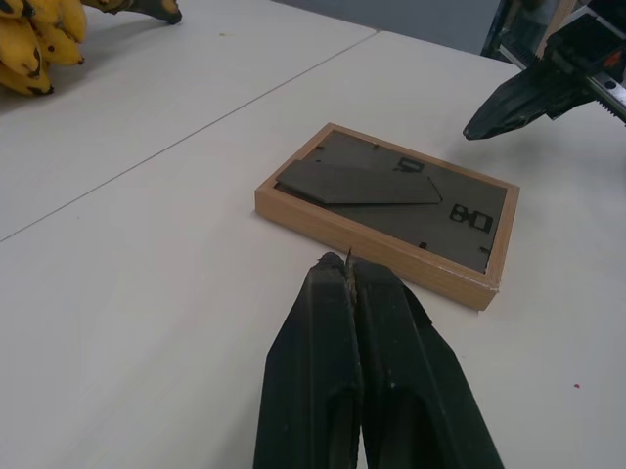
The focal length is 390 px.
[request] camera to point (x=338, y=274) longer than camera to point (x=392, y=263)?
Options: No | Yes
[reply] No
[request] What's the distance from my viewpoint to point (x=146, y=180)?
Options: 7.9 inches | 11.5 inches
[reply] 11.5 inches
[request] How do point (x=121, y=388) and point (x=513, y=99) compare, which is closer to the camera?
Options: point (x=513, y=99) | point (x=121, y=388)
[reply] point (x=121, y=388)
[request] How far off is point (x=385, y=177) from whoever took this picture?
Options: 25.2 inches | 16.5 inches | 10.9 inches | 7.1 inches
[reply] 10.9 inches
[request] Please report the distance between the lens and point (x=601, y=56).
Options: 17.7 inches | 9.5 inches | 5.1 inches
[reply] 9.5 inches
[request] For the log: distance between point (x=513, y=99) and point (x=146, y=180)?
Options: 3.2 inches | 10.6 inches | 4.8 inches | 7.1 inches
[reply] 10.6 inches
